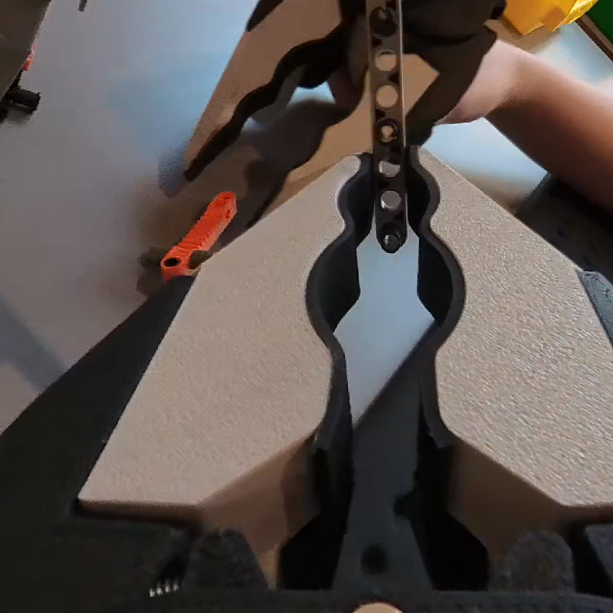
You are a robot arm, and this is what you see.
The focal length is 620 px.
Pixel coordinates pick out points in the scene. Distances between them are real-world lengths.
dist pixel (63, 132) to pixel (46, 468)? ~19.8 centimeters
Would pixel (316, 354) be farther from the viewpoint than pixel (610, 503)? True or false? true
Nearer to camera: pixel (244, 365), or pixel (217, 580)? pixel (217, 580)
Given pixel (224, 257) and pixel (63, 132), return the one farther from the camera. pixel (63, 132)
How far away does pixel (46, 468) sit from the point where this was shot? ~7.7 centimeters
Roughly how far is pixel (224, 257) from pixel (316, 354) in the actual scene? ~2.7 centimeters
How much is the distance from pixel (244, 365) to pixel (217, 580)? ~2.7 centimeters
